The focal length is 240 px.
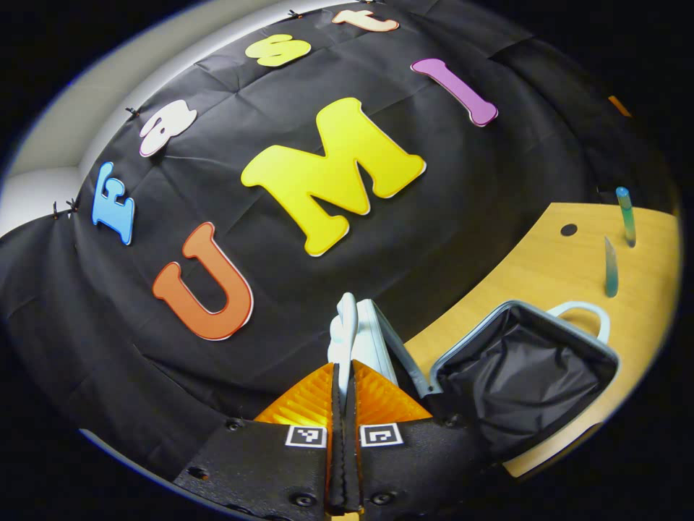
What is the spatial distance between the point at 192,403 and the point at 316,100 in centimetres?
104.0

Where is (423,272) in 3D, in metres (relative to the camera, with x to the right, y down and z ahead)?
(0.176, 0.030, 0.512)

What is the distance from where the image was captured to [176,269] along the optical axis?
1.639 feet

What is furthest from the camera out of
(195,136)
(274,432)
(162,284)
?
(162,284)

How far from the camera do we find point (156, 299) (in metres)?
0.507

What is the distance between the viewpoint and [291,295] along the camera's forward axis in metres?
0.512

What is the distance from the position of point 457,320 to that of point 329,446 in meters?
0.533

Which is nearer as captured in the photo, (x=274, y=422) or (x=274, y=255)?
(x=274, y=422)

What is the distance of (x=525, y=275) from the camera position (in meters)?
0.453

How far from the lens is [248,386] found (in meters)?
0.557

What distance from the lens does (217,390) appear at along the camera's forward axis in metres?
0.551

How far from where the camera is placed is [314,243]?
492 millimetres

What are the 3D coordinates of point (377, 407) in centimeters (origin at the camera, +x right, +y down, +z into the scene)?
(1.4, 7.2, 8.2)

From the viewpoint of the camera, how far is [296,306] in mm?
517

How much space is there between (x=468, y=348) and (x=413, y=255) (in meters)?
0.253

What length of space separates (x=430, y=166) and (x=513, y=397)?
0.538m

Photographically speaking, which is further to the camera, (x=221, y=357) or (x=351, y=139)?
(x=221, y=357)

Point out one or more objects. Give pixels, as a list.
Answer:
- blue-capped bottle (627,214)
- tube (609,267)
- suitcase lid (372,341)
- open suitcase (596,347)
